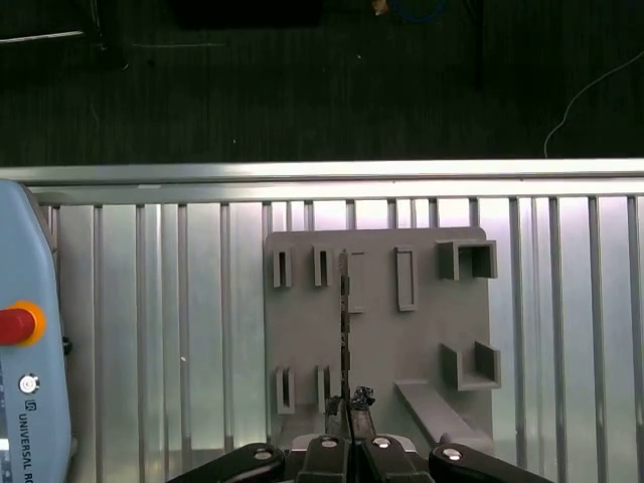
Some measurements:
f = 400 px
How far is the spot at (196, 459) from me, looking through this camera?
36.8cm.
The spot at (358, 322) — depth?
36.9cm.
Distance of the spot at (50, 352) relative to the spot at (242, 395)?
16.4cm.
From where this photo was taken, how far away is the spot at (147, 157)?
115.8cm.
